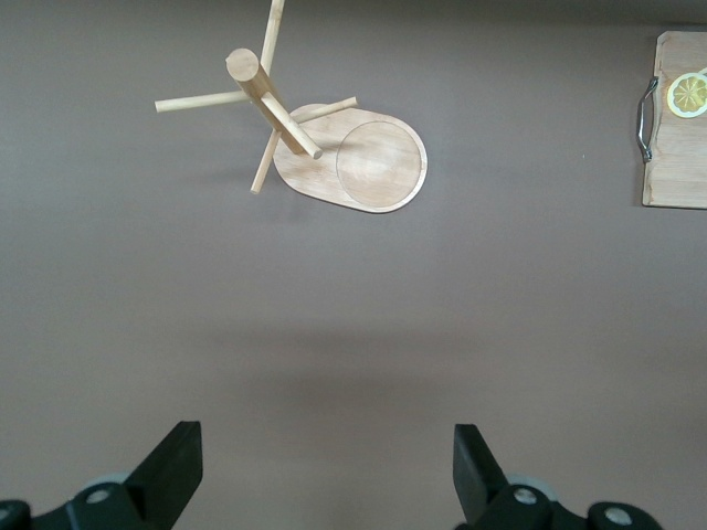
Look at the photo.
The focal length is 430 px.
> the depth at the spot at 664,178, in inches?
23.5
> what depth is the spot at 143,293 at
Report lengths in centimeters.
62.3
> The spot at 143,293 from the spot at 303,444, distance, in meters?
0.326
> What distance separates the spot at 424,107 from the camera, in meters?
0.603
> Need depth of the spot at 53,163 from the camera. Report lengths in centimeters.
60.8
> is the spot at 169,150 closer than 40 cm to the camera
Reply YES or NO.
NO
